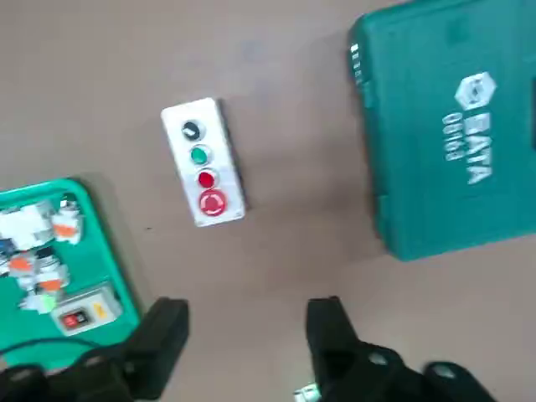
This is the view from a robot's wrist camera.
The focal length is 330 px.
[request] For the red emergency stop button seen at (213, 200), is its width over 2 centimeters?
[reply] Yes.
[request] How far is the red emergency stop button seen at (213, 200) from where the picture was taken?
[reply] The red emergency stop button seen at (213, 200) lies at roughly 44.2 centimeters from the camera.
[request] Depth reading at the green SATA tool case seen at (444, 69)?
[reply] The depth at the green SATA tool case seen at (444, 69) is 39.8 centimeters.
